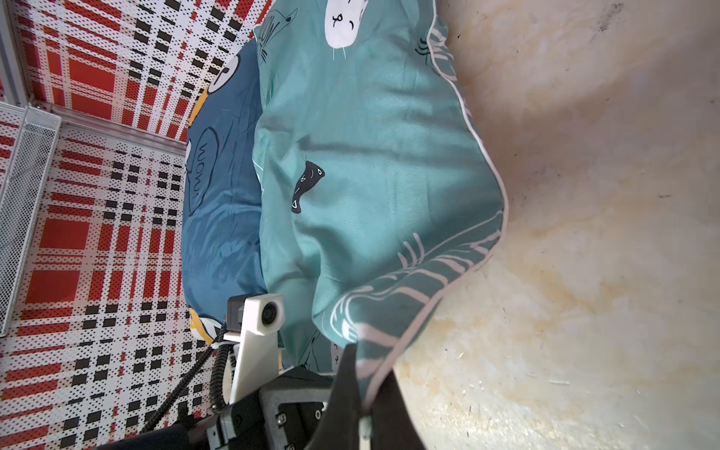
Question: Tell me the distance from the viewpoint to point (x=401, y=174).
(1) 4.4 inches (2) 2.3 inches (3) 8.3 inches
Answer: (3)

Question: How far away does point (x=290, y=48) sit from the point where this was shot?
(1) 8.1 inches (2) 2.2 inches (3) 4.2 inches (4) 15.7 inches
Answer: (4)

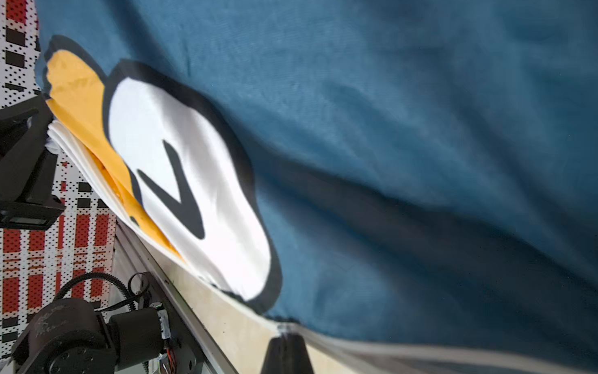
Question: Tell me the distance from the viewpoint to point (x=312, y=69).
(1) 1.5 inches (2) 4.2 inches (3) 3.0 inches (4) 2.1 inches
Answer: (3)

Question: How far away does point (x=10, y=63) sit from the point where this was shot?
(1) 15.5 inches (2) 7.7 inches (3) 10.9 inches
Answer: (1)

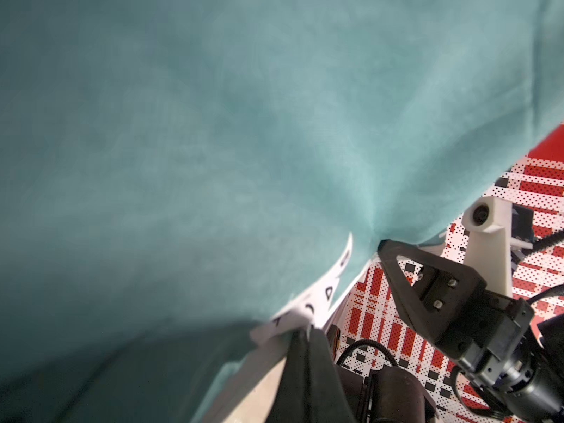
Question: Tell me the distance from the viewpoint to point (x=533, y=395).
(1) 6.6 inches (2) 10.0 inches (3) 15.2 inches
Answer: (1)

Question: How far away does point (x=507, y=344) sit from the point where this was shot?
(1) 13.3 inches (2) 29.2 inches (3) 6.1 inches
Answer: (3)

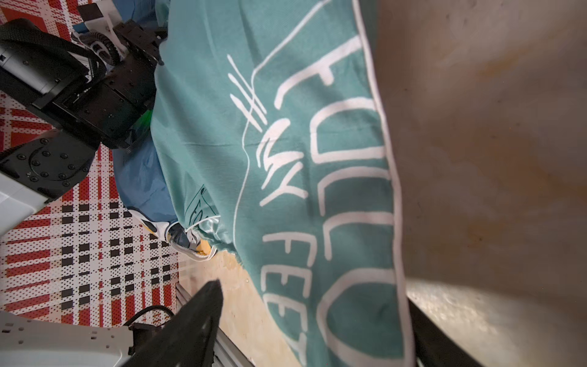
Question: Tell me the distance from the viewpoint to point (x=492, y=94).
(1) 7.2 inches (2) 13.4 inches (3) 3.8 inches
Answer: (3)

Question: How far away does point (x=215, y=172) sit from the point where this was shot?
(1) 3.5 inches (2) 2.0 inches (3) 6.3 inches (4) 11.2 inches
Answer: (3)

